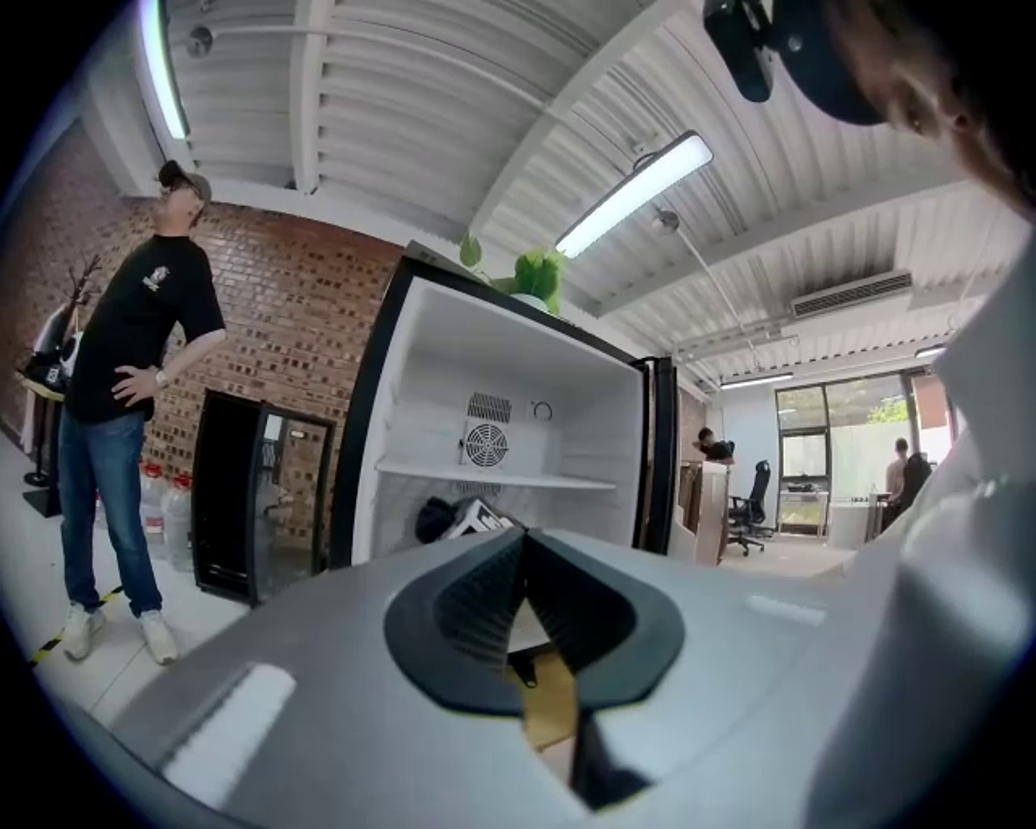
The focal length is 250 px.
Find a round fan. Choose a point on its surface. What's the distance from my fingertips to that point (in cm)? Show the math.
Where the fingertips would meet: at (538, 524), depth ≈ 11.0 cm
Round fan: at (488, 441), depth ≈ 45.9 cm
Ahead = object depth − fingertip depth = 45.9 − 11.0 = 34.9 cm
Right of the fingertips ≈ -7.0 cm
Down from the fingertips ≈ 0.4 cm
Total distance = √(ahead² + right² + down²) = √(34.9² + (-7.0)² + 0.4²) = 35.6 cm
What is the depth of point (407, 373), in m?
0.397
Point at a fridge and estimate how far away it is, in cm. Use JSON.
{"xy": [483, 395], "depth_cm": 47.0}
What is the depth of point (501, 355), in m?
0.383
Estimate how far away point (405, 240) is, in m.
1.741
